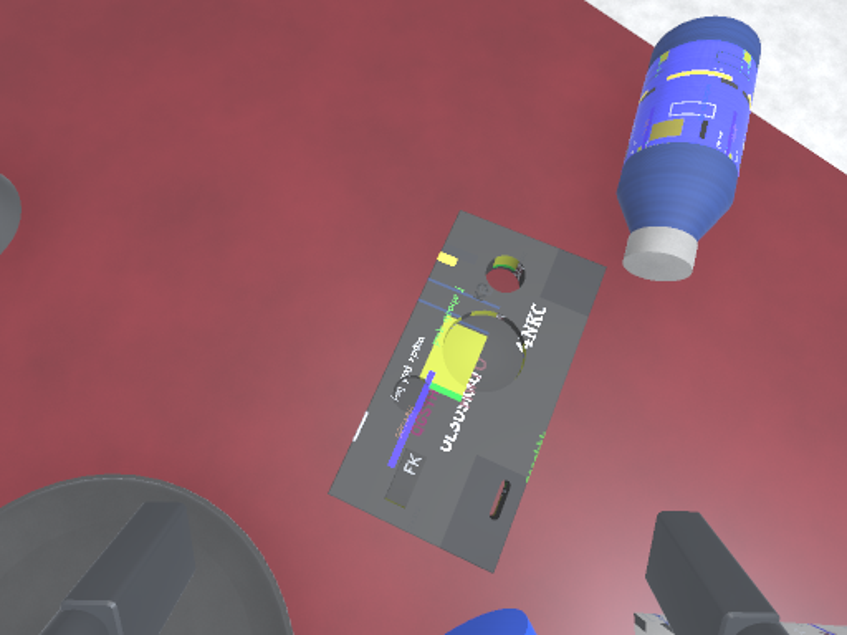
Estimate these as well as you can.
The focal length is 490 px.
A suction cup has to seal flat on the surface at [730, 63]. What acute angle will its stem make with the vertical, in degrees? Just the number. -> 9
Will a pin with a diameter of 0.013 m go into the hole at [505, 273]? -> yes
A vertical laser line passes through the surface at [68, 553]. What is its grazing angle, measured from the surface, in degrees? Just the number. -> 90
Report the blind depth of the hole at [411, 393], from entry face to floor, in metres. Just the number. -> 0.008
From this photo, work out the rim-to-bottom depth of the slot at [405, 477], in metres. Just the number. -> 0.005
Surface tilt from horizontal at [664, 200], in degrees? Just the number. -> 38
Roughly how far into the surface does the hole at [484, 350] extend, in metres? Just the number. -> 0.008
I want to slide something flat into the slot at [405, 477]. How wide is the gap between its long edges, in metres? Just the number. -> 0.010
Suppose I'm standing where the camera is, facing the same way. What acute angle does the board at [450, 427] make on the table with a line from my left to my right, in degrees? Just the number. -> 66
